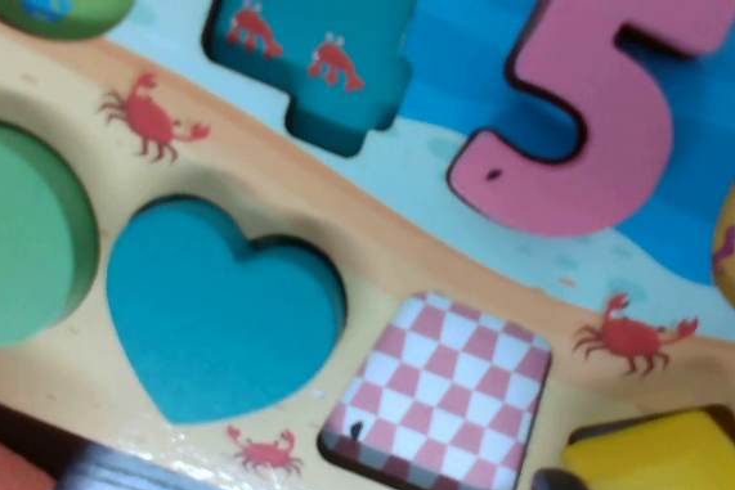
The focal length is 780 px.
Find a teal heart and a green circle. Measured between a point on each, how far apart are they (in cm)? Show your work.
Teal heart: at (220, 305), depth ≈ 9.2 cm
Green circle: at (26, 232), depth ≈ 9.3 cm
Gap across the image ≈ 2.4 cm
Depth gap = 9.3 - 9.2 = 0.1 cm
Straight-line distance = √(gap across the image² + depth gap²) = √(2.4² + 0.1²) = 2.4 cm
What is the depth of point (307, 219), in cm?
9.4
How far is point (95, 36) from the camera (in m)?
0.091
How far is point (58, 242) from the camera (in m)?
0.093
